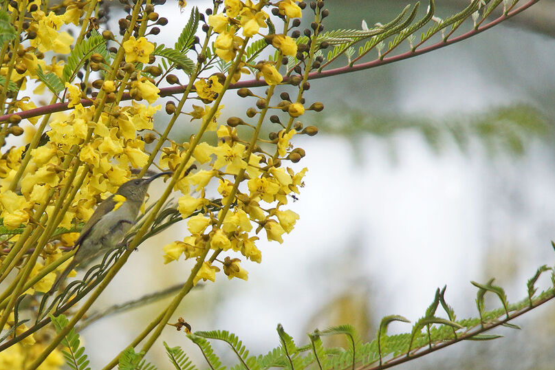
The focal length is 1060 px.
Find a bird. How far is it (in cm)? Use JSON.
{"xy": [109, 224], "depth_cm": 62.3}
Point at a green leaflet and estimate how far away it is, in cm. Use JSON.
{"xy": [73, 351], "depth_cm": 58.0}
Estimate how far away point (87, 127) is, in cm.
52.7
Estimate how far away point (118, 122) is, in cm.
54.7
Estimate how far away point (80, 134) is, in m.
0.53
